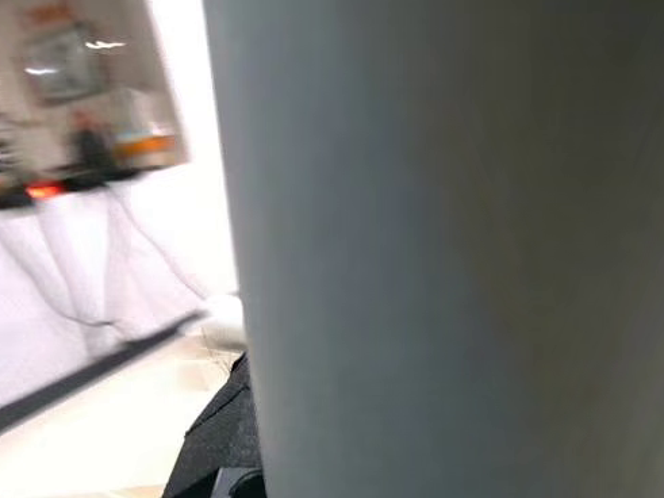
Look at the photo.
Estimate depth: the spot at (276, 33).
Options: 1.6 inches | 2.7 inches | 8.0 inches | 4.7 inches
1.6 inches
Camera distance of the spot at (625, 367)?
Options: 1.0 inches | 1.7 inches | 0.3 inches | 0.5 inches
1.7 inches
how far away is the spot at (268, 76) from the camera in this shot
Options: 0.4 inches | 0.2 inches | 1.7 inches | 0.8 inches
1.7 inches
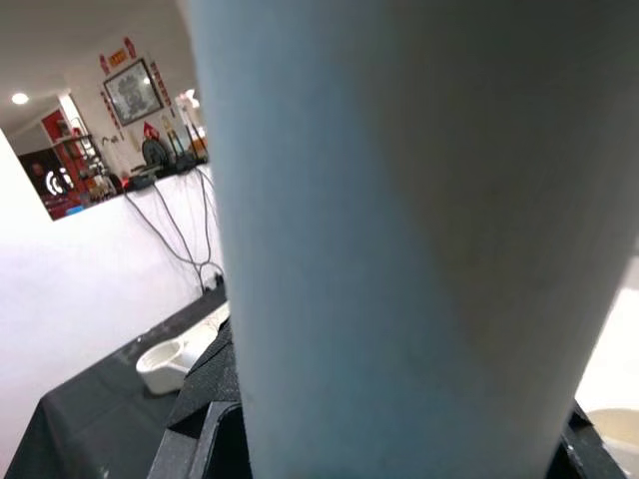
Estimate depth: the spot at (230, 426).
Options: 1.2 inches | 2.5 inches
2.5 inches
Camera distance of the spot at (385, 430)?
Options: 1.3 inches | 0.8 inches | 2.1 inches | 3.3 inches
2.1 inches
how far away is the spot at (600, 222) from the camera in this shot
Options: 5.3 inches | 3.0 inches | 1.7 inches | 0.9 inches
1.7 inches
